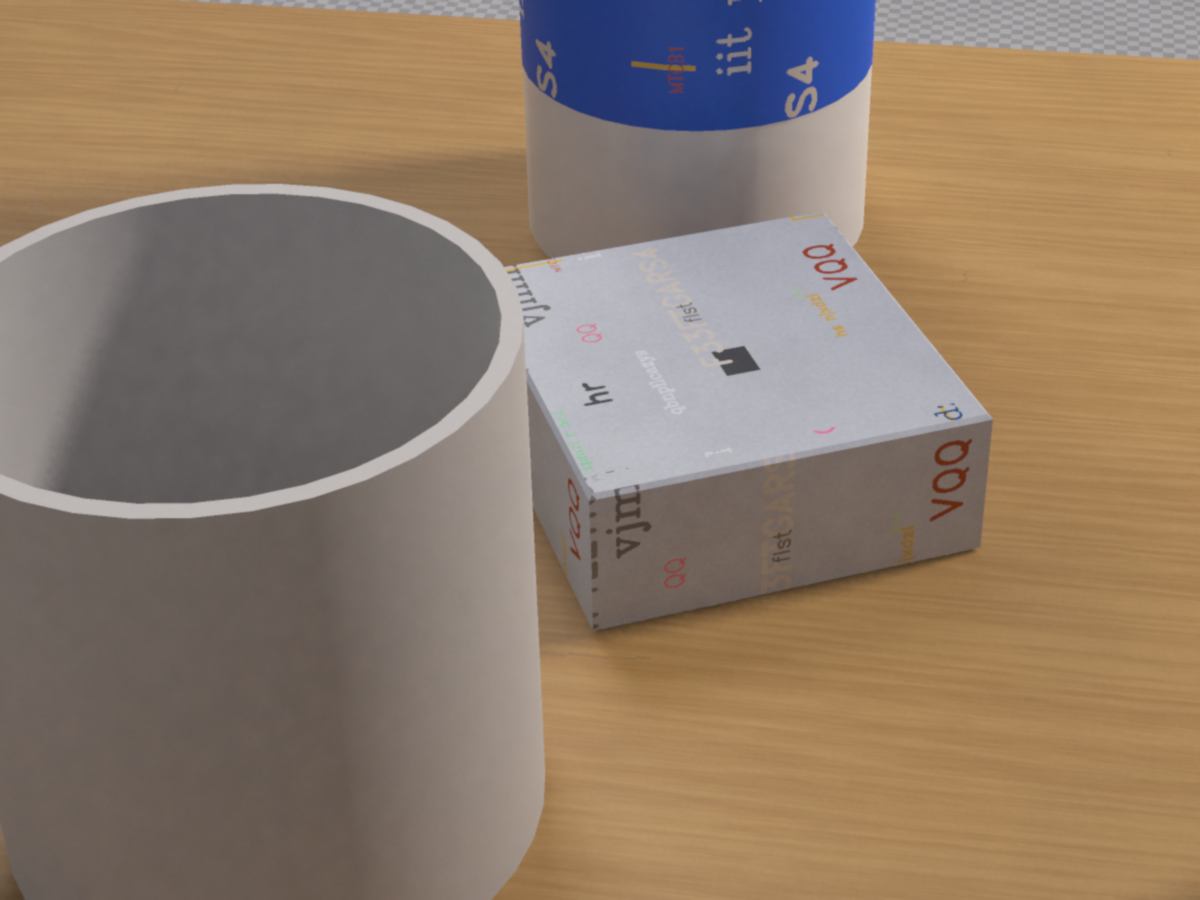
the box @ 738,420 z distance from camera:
386 mm.
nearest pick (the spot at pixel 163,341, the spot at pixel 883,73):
The spot at pixel 163,341.
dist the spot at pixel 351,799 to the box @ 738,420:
113 mm.
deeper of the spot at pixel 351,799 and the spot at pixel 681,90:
The spot at pixel 681,90.
